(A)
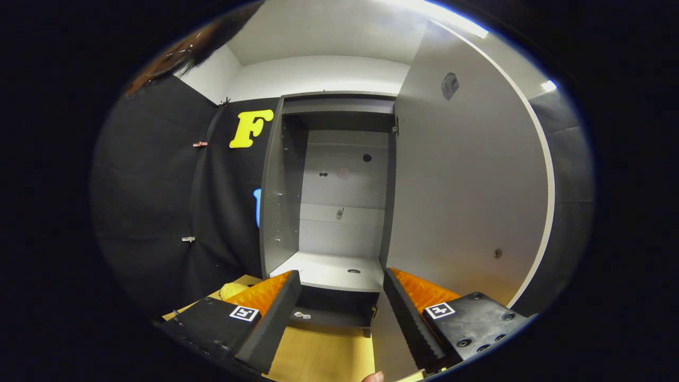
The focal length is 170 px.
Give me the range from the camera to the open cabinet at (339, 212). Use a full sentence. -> In this image, the depth of the open cabinet at (339, 212) is roughly 69.3 cm.
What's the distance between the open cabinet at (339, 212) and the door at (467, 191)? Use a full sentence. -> The vector from the open cabinet at (339, 212) to the door at (467, 191) has a length of 58.8 cm.
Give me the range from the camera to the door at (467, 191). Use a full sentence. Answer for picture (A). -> From the lens, the door at (467, 191) is about 12.3 cm away.
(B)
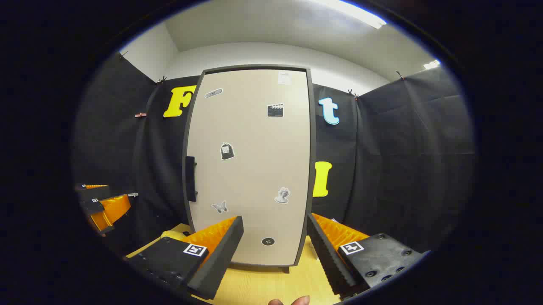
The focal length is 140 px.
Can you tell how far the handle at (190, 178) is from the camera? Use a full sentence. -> From the viewpoint of this photo, the handle at (190, 178) is 30.9 cm away.
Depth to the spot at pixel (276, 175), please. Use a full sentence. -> The range from the camera to the spot at pixel (276, 175) is 32.0 cm.
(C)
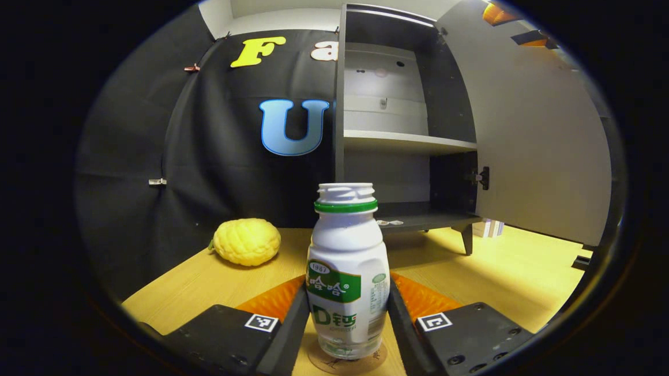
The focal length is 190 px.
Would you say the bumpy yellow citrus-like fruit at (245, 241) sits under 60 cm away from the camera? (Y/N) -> Y.
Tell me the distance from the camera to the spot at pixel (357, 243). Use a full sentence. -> Looking through the camera, the spot at pixel (357, 243) is about 10.1 cm away.
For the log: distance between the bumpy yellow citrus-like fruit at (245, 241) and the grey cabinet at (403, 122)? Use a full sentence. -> As the crow flies, the bumpy yellow citrus-like fruit at (245, 241) to the grey cabinet at (403, 122) is 66.0 cm.
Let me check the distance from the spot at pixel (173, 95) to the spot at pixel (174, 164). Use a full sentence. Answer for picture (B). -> Measured in 3D, the distance from the spot at pixel (173, 95) to the spot at pixel (174, 164) is 59.1 cm.
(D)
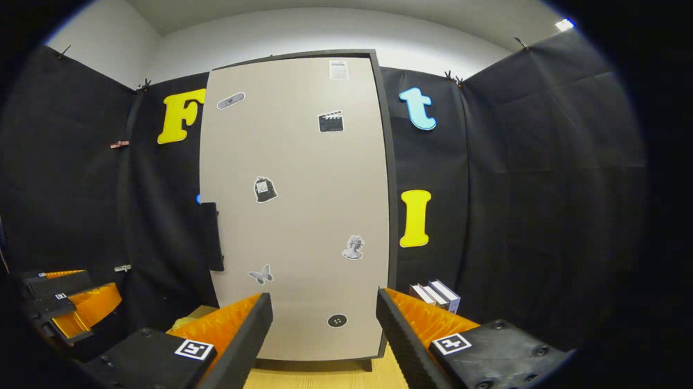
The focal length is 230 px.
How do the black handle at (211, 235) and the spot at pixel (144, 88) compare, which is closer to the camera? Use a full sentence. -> In this photo, of the black handle at (211, 235) and the spot at pixel (144, 88), the one closer to the camera is the black handle at (211, 235).
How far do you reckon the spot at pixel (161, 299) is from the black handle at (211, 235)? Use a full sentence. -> distance from the spot at pixel (161, 299) to the black handle at (211, 235) is roughly 80.7 cm
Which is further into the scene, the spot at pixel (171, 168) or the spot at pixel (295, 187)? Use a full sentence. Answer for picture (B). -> Seen from the camera, of the spot at pixel (171, 168) and the spot at pixel (295, 187) the further one is the spot at pixel (171, 168).
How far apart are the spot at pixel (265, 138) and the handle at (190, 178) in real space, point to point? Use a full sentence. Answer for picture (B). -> The direct distance between the spot at pixel (265, 138) and the handle at (190, 178) works out to 23.0 cm.
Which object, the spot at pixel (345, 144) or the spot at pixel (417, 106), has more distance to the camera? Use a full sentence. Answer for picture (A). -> Between the spot at pixel (417, 106) and the spot at pixel (345, 144), the one that lies farther from the camera is the spot at pixel (345, 144).
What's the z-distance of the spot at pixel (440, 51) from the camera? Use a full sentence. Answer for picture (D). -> Looking through the camera, the spot at pixel (440, 51) is about 99.1 cm away.
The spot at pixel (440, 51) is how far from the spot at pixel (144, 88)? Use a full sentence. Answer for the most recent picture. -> The direct distance between the spot at pixel (144, 88) and the spot at pixel (440, 51) works out to 170.9 cm.
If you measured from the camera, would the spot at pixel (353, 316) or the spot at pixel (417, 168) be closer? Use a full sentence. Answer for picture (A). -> Of the spot at pixel (353, 316) and the spot at pixel (417, 168), nearest the camera position is the spot at pixel (417, 168).
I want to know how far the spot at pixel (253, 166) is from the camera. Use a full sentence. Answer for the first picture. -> The range from the camera to the spot at pixel (253, 166) is 82.5 cm.
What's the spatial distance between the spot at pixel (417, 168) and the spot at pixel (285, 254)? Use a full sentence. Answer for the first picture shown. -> distance from the spot at pixel (417, 168) to the spot at pixel (285, 254) is roughly 52.2 cm
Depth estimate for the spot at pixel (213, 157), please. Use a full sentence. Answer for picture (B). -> Relative to the camera, the spot at pixel (213, 157) sits at a depth of 32.4 cm.
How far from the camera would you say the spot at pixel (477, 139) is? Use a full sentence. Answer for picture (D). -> In camera coordinates, the spot at pixel (477, 139) has a depth of 88.6 cm.
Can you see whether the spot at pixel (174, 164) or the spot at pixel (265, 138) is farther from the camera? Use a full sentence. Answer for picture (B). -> When the spot at pixel (174, 164) and the spot at pixel (265, 138) are compared by camera distance, the farther is the spot at pixel (174, 164).
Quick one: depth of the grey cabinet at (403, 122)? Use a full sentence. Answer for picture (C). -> The estimated depth of the grey cabinet at (403, 122) from the camera is 60.9 cm.
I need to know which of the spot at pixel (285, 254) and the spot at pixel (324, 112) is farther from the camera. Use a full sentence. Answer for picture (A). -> For the spot at pixel (285, 254) versus the spot at pixel (324, 112), the deeper object is the spot at pixel (285, 254).
